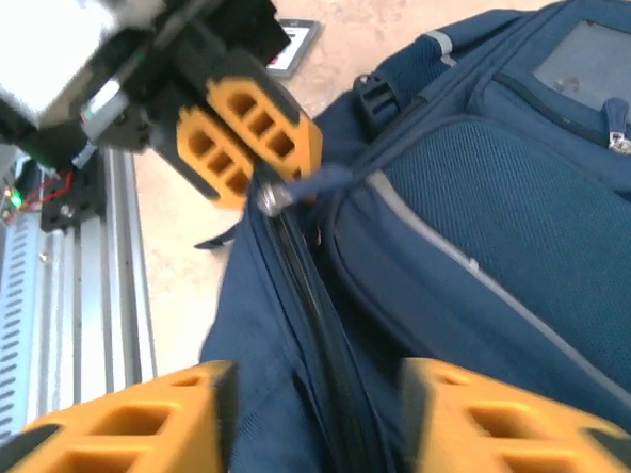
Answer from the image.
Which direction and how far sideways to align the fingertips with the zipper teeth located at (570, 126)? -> Something like 15.4 cm right.
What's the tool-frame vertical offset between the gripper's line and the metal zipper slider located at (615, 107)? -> Move 2.9 cm up.
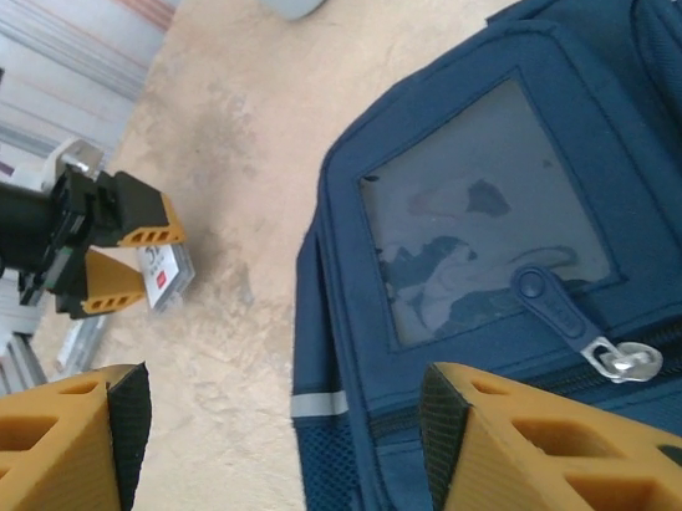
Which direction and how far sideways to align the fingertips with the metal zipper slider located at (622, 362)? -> Something like 9.0 cm right.
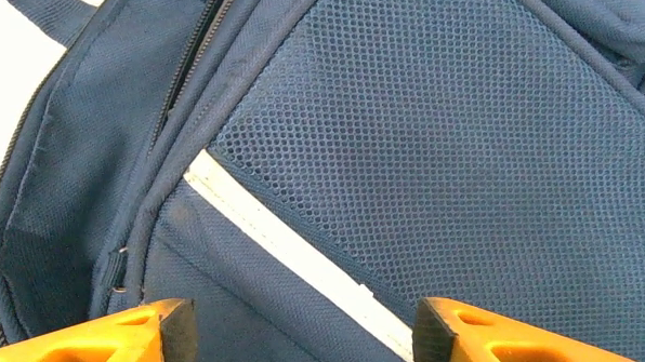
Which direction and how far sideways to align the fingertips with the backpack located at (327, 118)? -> Something like 0.5 cm right.
